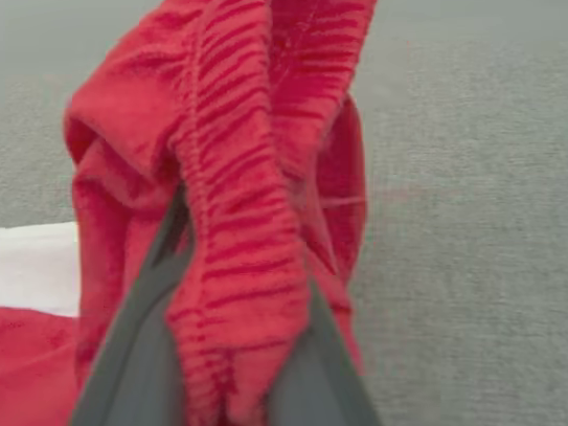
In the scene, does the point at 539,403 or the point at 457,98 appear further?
the point at 457,98

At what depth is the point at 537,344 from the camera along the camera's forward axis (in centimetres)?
17.5

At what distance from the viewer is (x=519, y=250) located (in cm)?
19.7

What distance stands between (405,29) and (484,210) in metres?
0.172

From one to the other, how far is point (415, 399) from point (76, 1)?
0.659 m

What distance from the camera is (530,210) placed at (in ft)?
0.684

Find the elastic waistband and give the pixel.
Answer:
(257,191)

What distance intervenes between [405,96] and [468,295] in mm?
121

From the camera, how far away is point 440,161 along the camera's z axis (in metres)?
0.233

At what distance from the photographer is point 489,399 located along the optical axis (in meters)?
0.166

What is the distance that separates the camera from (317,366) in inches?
2.62

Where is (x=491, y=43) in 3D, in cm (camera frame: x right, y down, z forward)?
(11.8, -9.8, 30.6)

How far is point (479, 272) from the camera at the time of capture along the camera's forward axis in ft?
0.634

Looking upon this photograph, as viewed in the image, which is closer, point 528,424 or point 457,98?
point 528,424

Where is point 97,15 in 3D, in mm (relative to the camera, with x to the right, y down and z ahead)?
(-250, -267, 650)

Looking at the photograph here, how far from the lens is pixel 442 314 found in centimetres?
18.4

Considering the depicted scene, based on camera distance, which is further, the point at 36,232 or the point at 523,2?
the point at 523,2

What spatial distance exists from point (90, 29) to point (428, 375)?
2.162ft
